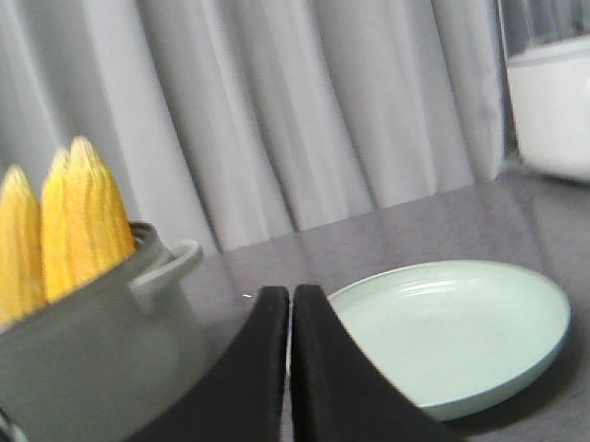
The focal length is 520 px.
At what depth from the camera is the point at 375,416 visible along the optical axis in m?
0.069

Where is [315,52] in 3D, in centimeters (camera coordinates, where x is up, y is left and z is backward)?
(23.7, -2.8, -72.2)

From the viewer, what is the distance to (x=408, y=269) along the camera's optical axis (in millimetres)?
473

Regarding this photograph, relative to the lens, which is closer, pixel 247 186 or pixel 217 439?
pixel 217 439

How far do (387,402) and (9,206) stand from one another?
1.542 feet

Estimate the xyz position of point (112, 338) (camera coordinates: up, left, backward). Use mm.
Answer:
(-72, 112, -326)

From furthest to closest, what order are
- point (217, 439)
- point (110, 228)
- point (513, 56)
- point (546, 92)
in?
point (513, 56)
point (546, 92)
point (110, 228)
point (217, 439)

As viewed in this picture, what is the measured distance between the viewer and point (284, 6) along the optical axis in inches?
28.39

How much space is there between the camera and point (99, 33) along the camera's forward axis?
728 millimetres

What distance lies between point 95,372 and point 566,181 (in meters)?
0.616

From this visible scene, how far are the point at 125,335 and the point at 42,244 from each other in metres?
0.166

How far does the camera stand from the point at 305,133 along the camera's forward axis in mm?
780

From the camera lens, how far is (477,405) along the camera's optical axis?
29.6 centimetres

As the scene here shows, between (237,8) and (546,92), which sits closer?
(546,92)

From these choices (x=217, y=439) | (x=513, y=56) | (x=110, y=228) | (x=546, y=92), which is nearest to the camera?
(x=217, y=439)

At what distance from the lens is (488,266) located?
1.413ft

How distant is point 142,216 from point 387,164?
1.248ft

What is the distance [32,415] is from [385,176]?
59.8 centimetres

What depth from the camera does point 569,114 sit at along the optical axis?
23.30 inches

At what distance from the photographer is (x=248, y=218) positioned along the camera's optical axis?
811 millimetres

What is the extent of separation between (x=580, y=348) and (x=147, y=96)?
619mm

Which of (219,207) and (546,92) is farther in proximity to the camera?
(219,207)

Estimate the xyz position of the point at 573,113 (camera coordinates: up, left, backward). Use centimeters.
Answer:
(12.1, -31.1, -58.5)
